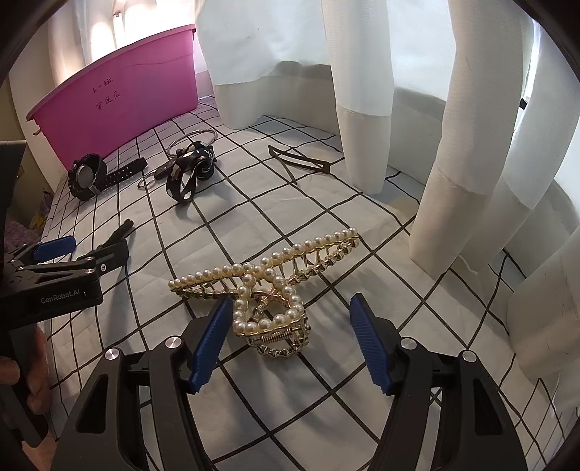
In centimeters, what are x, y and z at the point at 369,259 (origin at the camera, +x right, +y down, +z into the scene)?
(5.3, 0.8, 14.3)

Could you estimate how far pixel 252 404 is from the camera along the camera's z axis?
0.094m

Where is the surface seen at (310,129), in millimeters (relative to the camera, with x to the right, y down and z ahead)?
(25, -154, 262)

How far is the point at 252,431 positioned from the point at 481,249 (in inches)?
7.25

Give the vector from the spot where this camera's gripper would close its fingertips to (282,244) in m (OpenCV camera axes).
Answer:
(-0.007, -0.038, 0.022)

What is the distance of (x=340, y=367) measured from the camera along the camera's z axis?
10.5cm

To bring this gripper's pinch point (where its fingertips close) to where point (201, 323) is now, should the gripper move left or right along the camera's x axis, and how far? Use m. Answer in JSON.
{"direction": "left", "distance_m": 0.040}

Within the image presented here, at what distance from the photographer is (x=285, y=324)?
85 mm

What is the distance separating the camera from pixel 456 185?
8.6cm

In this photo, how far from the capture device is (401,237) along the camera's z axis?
153mm

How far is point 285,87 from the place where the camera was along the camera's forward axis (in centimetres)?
25.7

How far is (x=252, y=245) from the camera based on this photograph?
0.499 feet

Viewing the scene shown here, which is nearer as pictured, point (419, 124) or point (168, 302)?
point (168, 302)

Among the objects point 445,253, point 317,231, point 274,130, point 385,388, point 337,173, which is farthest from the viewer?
point 274,130

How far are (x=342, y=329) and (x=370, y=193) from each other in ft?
0.391

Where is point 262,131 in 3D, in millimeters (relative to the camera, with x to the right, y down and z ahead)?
(-38, -151, 263)

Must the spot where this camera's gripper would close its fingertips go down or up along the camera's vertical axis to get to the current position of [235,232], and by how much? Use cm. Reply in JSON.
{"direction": "up", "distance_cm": 4.7}

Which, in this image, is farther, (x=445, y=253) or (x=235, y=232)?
(x=235, y=232)

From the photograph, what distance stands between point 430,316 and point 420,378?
0.078m

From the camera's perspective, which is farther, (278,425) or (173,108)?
(173,108)

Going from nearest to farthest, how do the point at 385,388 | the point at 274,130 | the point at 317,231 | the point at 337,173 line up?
the point at 385,388
the point at 317,231
the point at 337,173
the point at 274,130

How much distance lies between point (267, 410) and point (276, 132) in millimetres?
283

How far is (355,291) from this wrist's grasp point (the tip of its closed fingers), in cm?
3.9

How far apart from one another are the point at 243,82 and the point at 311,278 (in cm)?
25.9

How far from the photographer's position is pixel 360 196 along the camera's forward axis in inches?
7.05

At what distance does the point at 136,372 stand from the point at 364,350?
0.095 m

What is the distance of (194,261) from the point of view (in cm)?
14.5
